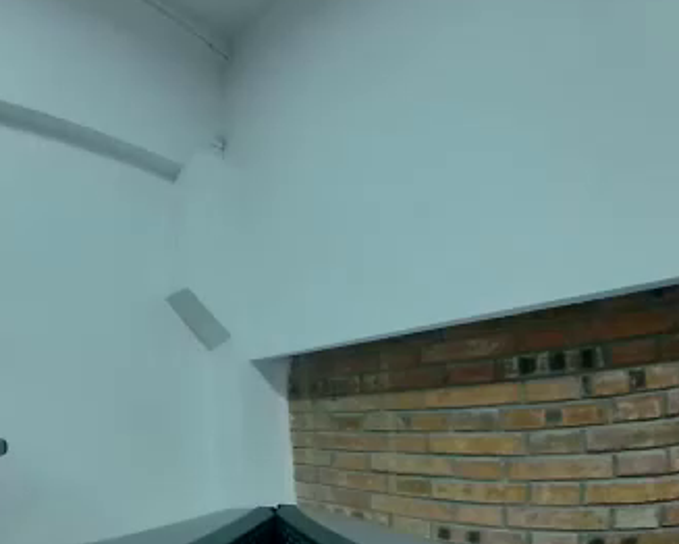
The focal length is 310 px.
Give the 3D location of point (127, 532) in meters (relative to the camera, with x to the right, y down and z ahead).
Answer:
(-0.570, 0.688, 0.532)

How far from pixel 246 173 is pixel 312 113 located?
32.4 centimetres

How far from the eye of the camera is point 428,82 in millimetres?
795

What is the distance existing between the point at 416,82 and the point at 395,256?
48.0cm

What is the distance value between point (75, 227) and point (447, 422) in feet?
3.834

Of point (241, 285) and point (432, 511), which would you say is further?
point (241, 285)

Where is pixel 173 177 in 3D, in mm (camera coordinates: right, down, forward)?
(-597, -379, 1090)

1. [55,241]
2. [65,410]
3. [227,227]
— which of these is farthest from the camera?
[227,227]

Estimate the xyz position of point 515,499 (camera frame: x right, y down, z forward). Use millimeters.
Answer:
(427, 477, 557)

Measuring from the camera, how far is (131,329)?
79.5 centimetres

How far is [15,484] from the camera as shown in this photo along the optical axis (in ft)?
1.244

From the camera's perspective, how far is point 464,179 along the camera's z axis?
68.8 cm

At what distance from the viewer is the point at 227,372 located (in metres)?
0.908

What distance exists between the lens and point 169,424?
0.774 m

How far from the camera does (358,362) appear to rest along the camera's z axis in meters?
0.887

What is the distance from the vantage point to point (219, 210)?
1.043 m

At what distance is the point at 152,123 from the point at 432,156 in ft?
3.125

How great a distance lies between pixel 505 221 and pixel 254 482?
95.4 centimetres

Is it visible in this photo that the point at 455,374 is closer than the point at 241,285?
Yes

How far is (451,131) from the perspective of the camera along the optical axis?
2.392 ft

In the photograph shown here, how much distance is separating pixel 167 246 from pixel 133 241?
0.388 ft

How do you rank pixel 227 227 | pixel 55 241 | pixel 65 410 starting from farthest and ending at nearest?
pixel 227 227 → pixel 55 241 → pixel 65 410

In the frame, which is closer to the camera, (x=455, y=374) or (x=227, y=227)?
(x=455, y=374)
